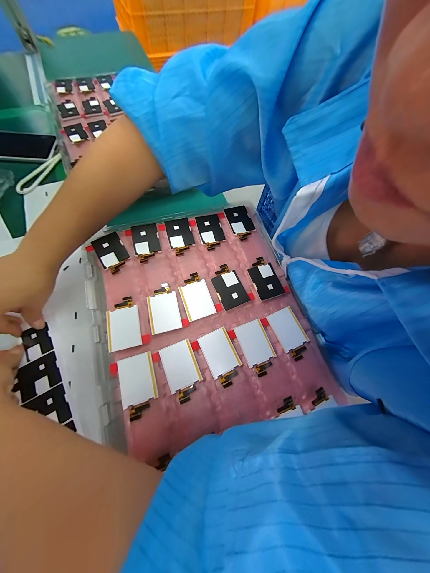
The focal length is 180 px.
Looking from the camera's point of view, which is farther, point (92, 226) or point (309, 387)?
point (92, 226)

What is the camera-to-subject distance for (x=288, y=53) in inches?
5.42

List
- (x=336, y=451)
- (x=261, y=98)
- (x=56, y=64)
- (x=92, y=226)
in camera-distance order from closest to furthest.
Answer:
(x=336, y=451) → (x=261, y=98) → (x=92, y=226) → (x=56, y=64)

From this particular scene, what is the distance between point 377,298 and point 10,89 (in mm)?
1152

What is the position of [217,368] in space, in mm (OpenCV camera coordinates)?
(3, 91, 202)

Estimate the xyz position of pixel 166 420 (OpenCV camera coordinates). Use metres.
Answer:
(-0.048, 0.133, 0.181)

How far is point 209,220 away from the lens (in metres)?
0.27

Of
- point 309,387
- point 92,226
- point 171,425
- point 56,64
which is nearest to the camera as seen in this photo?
point 171,425

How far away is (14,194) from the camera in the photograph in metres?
0.34

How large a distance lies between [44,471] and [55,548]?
0.06 metres

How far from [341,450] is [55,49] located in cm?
106.0

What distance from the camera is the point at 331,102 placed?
0.14 m

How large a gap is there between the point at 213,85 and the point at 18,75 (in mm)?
920

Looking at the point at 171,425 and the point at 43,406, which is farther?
the point at 43,406

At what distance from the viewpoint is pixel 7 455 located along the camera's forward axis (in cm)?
13.9

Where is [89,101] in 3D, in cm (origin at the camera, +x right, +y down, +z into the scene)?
(-26.5, -38.9, 38.5)

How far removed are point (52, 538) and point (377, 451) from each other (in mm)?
167

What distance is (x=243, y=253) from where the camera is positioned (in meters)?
0.26

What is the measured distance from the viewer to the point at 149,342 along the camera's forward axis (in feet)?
0.69

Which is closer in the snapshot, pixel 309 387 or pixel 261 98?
pixel 261 98

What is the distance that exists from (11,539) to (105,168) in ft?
0.94

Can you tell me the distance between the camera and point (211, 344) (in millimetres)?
211

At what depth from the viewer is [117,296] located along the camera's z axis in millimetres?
221
